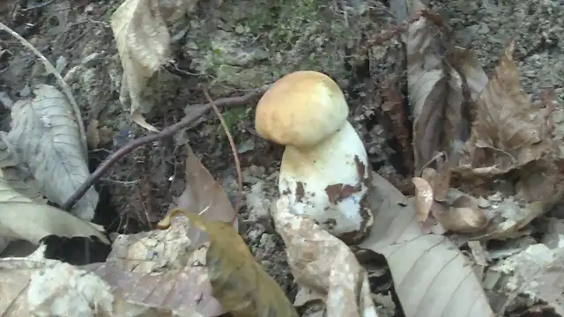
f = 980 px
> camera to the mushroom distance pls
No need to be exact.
Approximately 44 cm.
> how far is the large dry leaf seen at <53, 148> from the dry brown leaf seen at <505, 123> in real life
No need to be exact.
Approximately 22 cm.
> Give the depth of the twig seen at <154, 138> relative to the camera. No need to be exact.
About 47 cm from the camera.
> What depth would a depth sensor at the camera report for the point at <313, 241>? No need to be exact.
Its depth is about 42 cm.
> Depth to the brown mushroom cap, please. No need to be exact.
Roughly 42 cm.
